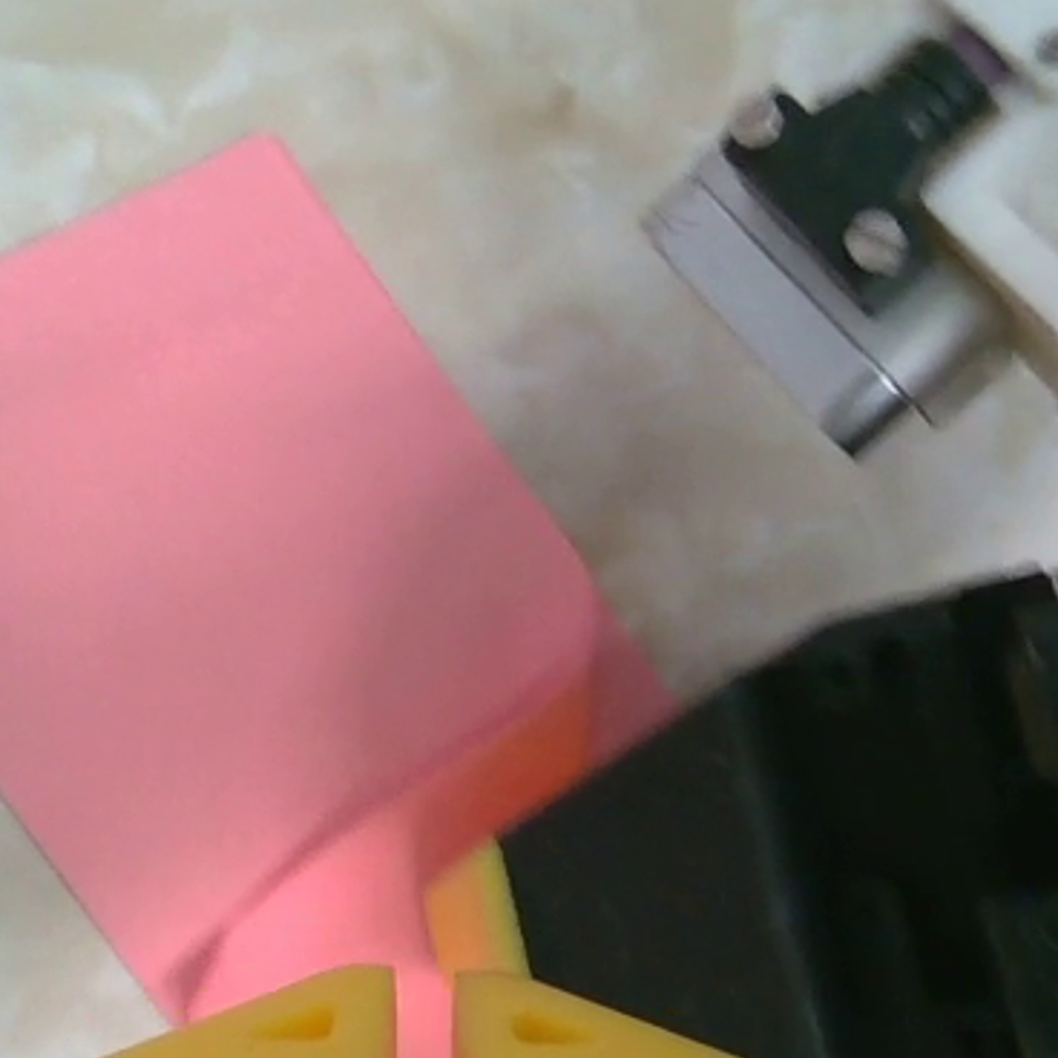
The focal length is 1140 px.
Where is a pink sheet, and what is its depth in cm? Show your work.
Location: (153, 487)
Edges: (56, 867), (545, 513)
Apparent size = √((545 − 56)² + (867 − 513)²) = 604 px
True size ≈ 9.5 cm
Distance = focal length × true size / apparent size = 1140 × 9.5 / 604 = 17.9 cm
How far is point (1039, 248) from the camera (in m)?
0.113
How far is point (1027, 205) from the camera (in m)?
0.243
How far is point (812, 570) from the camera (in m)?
0.208
